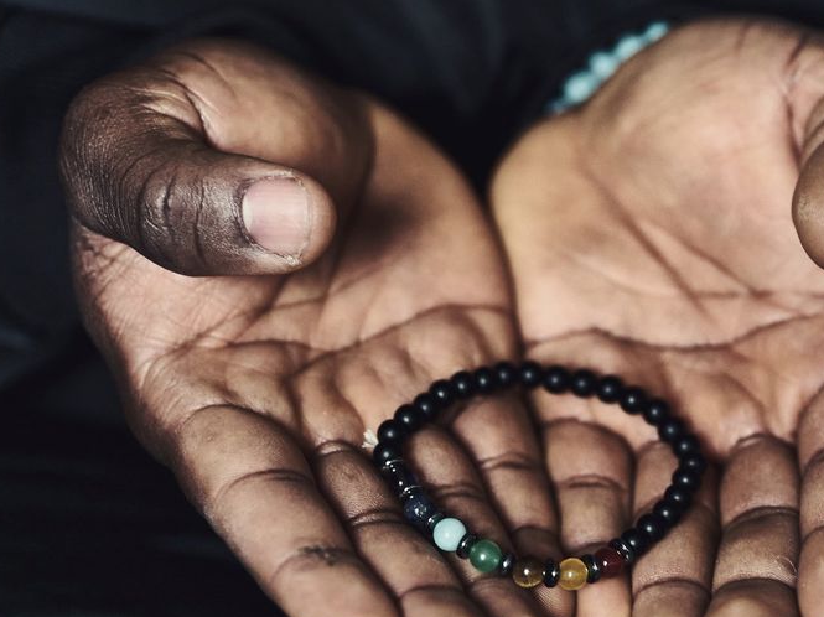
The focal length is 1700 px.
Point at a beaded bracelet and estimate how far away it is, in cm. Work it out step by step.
Position in the image: (490, 548)
Opposite edges: (373, 452), (694, 490)
Size in the image = √((694 − 373)² + (490 − 452)²) = 323 px
Physical size ≈ 6.6 cm
Depth = focal length × physical size ÷ size in the image = 1700 × 6.6 ÷ 323 = 34.7 cm
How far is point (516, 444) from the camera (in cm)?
36.2
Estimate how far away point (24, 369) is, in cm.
39.5
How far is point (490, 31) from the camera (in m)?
0.450
